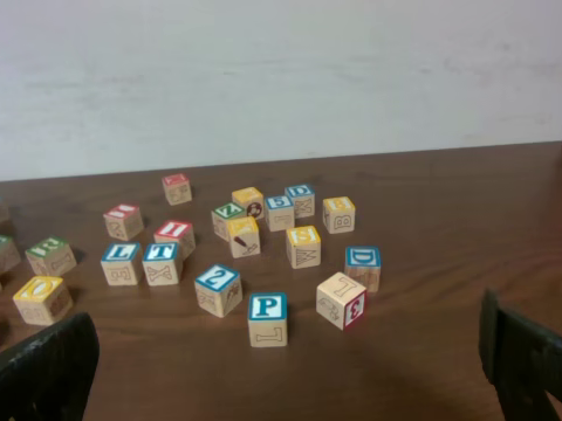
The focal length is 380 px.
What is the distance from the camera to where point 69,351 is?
8.1cm

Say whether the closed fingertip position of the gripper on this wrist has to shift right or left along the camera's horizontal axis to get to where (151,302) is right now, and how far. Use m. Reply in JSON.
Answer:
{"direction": "left", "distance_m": 0.121}

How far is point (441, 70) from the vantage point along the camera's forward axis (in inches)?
22.92

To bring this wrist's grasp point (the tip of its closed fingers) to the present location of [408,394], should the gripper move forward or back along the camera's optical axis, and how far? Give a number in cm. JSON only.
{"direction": "forward", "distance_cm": 16.8}

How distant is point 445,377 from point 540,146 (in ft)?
1.736

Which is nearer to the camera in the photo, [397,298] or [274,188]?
[397,298]

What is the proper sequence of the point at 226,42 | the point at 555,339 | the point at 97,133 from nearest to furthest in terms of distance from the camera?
the point at 555,339, the point at 226,42, the point at 97,133

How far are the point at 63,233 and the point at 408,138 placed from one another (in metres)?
0.528

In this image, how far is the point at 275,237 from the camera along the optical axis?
43.3 cm

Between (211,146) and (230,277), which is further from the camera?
(211,146)

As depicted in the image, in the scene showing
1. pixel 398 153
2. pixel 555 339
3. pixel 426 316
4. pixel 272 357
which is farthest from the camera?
pixel 398 153

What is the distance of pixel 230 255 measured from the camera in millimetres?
408

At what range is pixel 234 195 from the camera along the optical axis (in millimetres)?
457

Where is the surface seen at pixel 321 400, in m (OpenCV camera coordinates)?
(0.028, 0.132, 0.262)

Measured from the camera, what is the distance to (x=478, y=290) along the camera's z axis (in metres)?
0.346

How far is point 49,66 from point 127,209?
260mm

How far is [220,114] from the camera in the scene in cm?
58.2

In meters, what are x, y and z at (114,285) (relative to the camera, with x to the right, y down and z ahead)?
(-0.164, 0.074, 0.374)

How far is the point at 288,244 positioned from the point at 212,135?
0.284 metres

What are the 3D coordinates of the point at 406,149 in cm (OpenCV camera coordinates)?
(21.4, -10.4, 64.1)

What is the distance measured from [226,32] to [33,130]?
0.323m

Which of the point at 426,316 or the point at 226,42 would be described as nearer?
the point at 426,316

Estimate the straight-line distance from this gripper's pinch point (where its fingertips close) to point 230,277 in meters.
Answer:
0.243

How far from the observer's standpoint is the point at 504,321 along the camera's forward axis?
0.086 m

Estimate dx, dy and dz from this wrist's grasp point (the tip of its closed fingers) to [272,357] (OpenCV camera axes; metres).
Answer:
(-0.008, 0.079, 0.200)

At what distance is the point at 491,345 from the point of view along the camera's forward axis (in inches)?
3.54

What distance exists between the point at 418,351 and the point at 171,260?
229mm
